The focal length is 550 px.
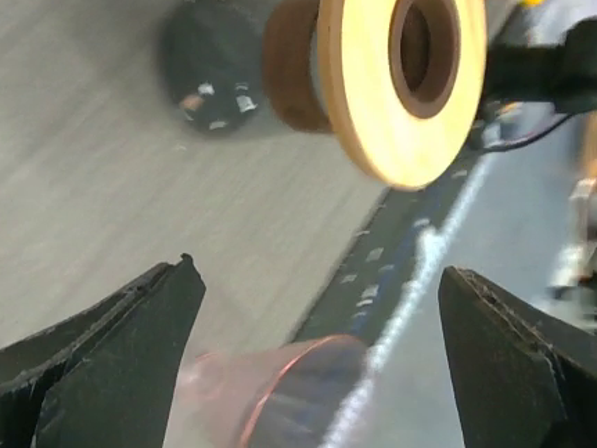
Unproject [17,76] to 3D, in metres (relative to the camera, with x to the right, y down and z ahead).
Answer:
(-0.124, -0.065, 0.245)

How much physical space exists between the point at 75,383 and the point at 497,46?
59.6 cm

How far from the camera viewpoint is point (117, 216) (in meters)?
0.292

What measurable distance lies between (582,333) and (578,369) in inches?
0.88

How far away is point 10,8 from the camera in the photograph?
0.238 metres

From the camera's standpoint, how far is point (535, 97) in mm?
562

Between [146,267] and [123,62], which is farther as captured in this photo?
[146,267]

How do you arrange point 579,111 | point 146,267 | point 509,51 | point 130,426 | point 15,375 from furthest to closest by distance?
point 509,51, point 579,111, point 146,267, point 130,426, point 15,375

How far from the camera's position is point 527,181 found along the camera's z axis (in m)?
0.731

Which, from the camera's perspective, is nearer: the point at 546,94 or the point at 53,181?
the point at 53,181

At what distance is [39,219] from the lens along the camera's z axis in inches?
10.33

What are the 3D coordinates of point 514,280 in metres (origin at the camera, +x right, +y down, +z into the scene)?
(0.305, 0.079, 0.753)

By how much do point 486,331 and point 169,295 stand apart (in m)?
0.073

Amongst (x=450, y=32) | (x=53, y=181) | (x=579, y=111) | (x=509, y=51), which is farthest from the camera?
(x=509, y=51)

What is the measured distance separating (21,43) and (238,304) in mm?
200

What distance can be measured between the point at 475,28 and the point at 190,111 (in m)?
0.162

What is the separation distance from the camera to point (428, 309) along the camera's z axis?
1.863 ft

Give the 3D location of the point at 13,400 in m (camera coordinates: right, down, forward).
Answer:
(-0.034, 0.021, 0.067)

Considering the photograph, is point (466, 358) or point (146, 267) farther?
point (146, 267)

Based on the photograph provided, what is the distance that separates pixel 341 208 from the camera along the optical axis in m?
0.433

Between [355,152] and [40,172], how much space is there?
15.1 cm

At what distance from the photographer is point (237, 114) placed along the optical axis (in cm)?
34.0

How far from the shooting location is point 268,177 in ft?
1.207
